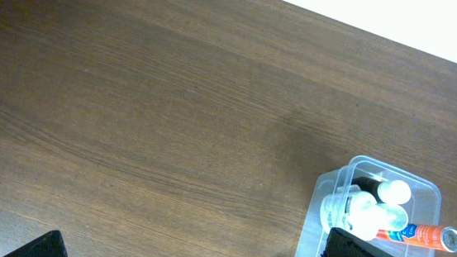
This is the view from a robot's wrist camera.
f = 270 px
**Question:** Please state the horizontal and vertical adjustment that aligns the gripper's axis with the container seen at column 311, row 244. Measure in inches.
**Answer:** You'd move 7.0 in right and 9.7 in down.

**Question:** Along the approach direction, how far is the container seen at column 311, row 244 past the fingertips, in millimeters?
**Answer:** Something like 240 mm.

